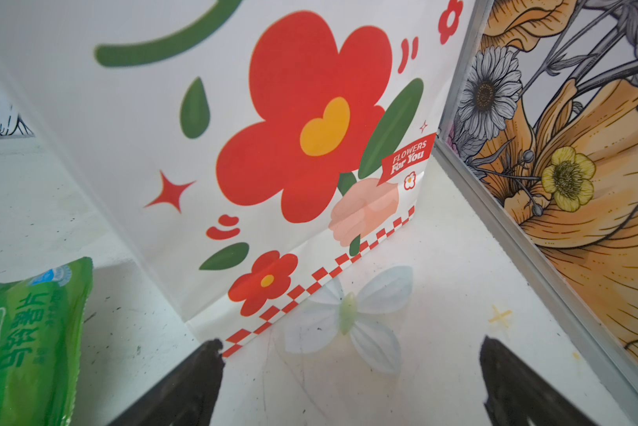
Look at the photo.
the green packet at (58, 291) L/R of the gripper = left
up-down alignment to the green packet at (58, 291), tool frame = 0.02 m down
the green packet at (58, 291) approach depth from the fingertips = 0.05 m
